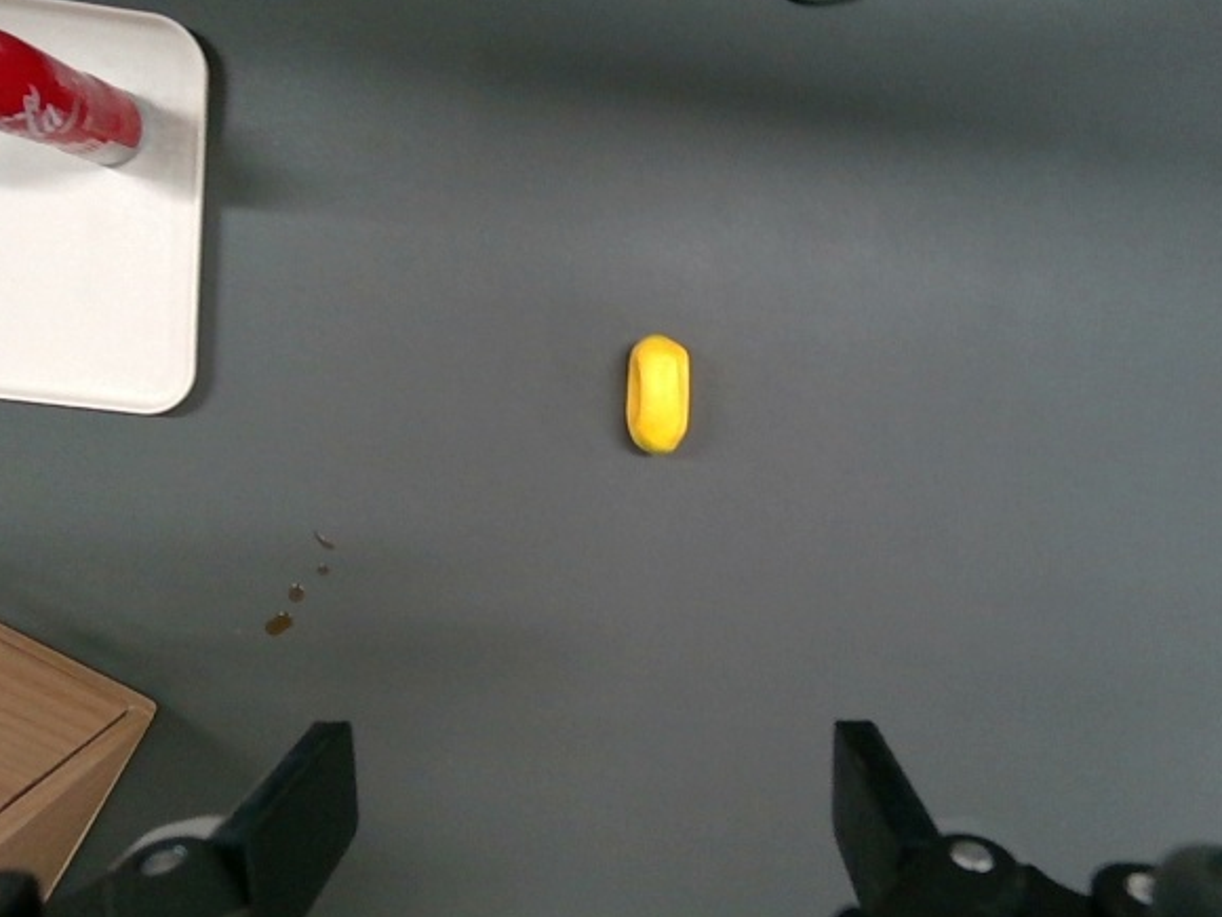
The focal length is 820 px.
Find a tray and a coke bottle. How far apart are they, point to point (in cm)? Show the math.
Tray: at (55, 287), depth ≈ 56.3 cm
Coke bottle: at (47, 95), depth ≈ 45.4 cm
Offset across the image ≈ 11.3 cm
Depth offset = 56.3 − 45.4 = 10.9 cm
Total distance = √(offset across the image² + depth offset²) = √(11.3² + 10.9²) = 15.7 cm
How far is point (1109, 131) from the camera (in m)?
0.603
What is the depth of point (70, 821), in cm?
54.9
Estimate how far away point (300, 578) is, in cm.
60.8
